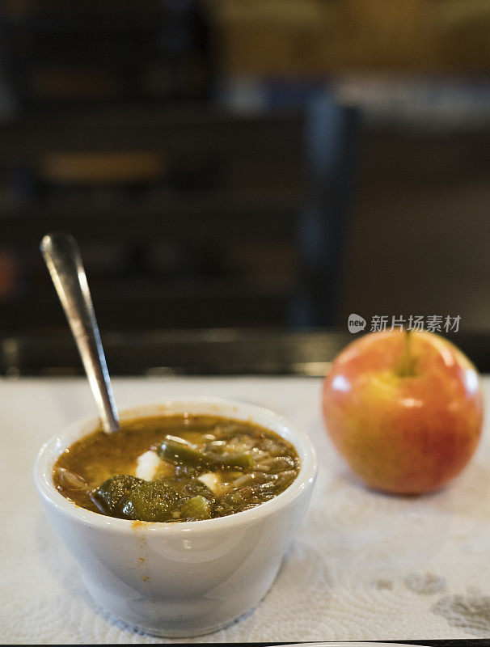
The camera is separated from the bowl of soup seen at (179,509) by 0.375m.
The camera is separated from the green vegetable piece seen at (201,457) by 0.414m.
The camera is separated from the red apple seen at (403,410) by 0.459m.
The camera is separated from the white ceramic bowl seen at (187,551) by 0.362m.
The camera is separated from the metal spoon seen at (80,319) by 0.486m.
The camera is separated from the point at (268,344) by 0.616m.
